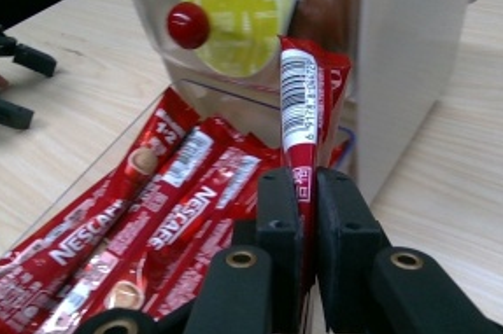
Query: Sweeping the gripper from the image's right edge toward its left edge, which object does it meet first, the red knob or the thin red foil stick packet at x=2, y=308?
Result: the red knob
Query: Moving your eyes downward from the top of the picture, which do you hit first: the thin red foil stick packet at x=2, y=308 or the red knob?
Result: the red knob
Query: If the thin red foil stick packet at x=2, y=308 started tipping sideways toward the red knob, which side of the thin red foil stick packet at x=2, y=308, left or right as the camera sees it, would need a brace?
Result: right
